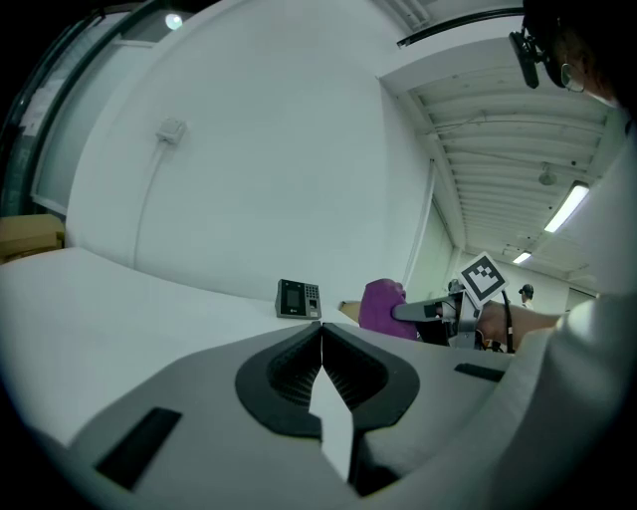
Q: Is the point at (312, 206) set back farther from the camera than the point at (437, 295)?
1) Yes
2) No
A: 2
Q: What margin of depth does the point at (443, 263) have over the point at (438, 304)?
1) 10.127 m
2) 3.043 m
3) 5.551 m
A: 2
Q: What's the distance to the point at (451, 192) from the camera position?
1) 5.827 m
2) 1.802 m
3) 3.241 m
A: 2
